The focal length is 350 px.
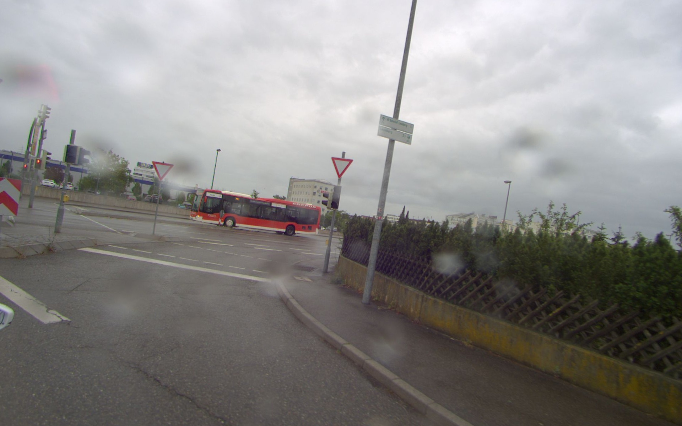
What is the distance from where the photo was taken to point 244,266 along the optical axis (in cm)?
1131

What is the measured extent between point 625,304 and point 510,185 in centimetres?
3121

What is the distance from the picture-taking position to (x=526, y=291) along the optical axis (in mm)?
4700

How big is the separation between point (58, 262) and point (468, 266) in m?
7.95

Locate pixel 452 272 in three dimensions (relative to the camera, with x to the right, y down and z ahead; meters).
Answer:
(1.79, 0.79, 5.70)

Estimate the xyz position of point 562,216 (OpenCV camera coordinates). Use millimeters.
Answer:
(5749, -142, 9160)

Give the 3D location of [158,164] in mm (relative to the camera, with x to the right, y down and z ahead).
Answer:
(-7478, -2275, 14266)

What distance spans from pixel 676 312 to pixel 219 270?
29.6 ft

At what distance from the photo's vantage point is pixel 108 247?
10099 mm

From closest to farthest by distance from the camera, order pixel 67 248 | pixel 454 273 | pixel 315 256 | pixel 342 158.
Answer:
pixel 454 273 → pixel 67 248 → pixel 342 158 → pixel 315 256

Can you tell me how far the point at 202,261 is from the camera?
10.5 meters

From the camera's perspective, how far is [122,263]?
8017mm

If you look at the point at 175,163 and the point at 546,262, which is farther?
the point at 175,163

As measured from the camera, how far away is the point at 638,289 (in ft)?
12.6

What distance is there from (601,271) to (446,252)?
2.32 metres

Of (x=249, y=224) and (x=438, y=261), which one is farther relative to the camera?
(x=249, y=224)

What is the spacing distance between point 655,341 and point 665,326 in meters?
0.18

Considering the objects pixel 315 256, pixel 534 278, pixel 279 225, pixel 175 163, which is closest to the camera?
pixel 534 278

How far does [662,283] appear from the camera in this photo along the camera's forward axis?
11.7 ft

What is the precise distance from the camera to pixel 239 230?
2936 cm

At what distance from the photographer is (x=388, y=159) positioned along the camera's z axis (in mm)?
7137

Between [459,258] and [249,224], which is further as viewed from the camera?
[249,224]

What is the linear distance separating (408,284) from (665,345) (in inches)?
151
